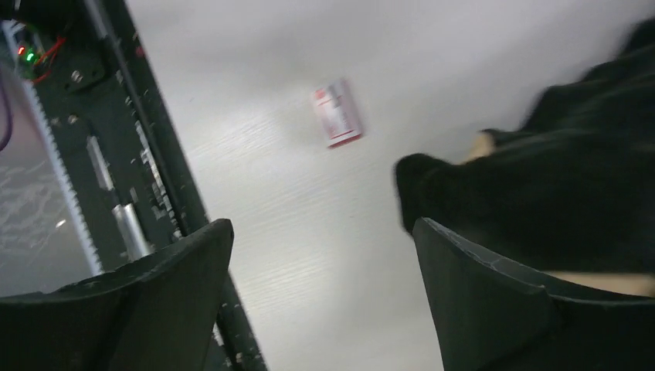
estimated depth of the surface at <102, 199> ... 419 millimetres.
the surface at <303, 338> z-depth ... 393 millimetres.
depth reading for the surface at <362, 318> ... 385 millimetres.
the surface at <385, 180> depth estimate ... 383 millimetres.
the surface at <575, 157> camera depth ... 213 millimetres.
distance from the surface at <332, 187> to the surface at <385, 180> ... 62 millimetres.
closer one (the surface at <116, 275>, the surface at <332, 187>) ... The surface at <116, 275>.
